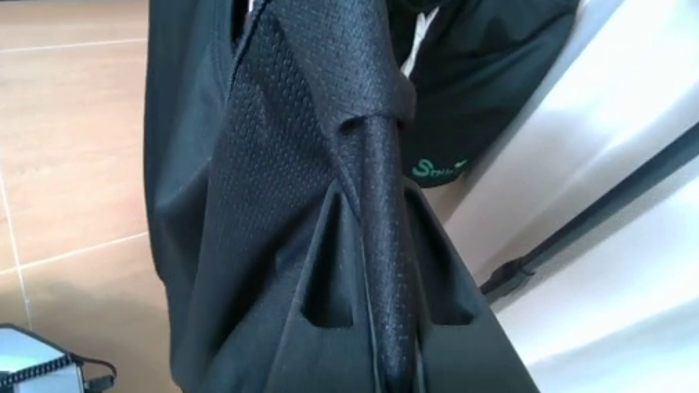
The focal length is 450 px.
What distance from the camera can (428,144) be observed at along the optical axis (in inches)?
28.47

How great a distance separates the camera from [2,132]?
1.265m

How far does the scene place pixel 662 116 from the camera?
0.571m

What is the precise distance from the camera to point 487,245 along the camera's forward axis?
0.870 meters

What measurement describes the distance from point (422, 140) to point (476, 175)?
164 mm

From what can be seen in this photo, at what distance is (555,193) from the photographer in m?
0.714

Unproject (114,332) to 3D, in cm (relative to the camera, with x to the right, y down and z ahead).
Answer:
(-58.2, 33.7, 107.6)

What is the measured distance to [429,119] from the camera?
2.261ft

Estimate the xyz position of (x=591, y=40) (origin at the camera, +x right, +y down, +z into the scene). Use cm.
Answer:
(32.7, -21.0, 61.0)

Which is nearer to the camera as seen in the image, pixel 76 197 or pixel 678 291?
pixel 678 291

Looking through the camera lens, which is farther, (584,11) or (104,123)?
(104,123)

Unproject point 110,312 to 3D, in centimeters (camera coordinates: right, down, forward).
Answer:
(-60.5, 29.2, 110.0)

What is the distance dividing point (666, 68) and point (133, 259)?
121.1 cm

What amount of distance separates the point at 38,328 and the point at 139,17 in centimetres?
121.6

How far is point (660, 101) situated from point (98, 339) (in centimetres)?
121.1

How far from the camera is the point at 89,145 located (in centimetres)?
133.3

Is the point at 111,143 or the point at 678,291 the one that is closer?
the point at 678,291

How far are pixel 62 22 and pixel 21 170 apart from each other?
2.167 feet

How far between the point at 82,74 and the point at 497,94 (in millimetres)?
1412

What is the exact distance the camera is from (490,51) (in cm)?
61.4

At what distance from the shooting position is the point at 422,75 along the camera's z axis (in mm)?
650
